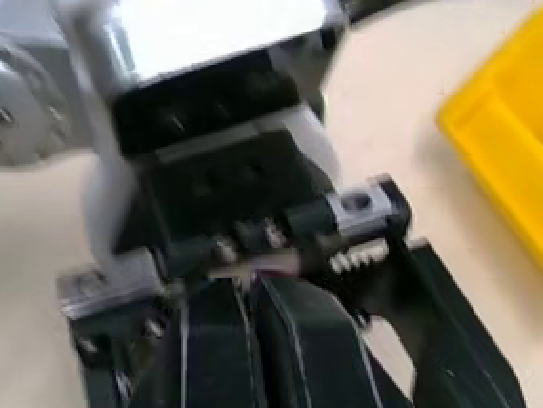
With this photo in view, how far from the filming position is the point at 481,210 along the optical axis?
348 mm

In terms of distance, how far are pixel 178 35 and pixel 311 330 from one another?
0.215 ft

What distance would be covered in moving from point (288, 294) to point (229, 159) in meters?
0.085

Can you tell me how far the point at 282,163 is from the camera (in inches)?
6.48

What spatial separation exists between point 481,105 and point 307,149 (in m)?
0.193

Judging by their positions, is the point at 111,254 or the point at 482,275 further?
the point at 482,275

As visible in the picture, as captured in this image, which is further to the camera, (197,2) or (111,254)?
(111,254)

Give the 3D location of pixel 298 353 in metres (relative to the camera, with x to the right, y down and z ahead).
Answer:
(0.003, 0.014, 0.072)

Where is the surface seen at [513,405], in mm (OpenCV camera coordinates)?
(40, 34, 129)

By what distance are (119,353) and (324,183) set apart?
59mm

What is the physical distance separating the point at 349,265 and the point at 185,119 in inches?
1.88

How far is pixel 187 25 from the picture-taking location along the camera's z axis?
124 millimetres

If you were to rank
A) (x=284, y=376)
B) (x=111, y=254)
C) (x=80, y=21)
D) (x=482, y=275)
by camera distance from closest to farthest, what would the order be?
(x=284, y=376), (x=80, y=21), (x=111, y=254), (x=482, y=275)

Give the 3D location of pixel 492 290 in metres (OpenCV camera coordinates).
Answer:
(0.089, 0.035, 0.313)

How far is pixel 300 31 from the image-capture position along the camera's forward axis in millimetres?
129

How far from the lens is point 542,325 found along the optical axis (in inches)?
11.83

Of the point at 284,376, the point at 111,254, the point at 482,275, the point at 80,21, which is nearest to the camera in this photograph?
the point at 284,376

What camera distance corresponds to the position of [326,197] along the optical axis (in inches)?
6.35

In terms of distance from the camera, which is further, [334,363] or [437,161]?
[437,161]

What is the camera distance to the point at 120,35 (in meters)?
0.121

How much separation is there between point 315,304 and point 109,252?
0.121m

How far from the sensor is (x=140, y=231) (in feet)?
0.574

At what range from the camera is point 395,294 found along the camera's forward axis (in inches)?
6.38
